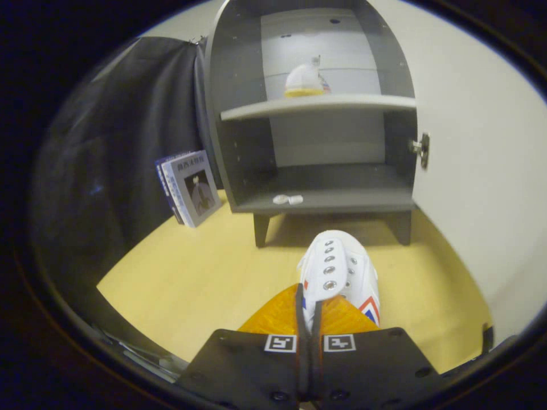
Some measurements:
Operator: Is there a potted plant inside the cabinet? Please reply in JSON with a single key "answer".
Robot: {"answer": "no"}
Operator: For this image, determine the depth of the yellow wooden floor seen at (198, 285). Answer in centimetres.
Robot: 34.3
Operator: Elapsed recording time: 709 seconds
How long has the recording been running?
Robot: 709 seconds
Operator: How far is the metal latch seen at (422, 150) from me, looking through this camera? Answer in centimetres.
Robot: 19.4
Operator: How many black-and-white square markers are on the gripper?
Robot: There are two square markers on the gripper.
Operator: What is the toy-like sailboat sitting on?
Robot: the cabinet's upper shelf
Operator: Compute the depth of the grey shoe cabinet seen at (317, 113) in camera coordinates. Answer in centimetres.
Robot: 47.4
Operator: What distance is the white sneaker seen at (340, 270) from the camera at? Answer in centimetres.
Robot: 12.8
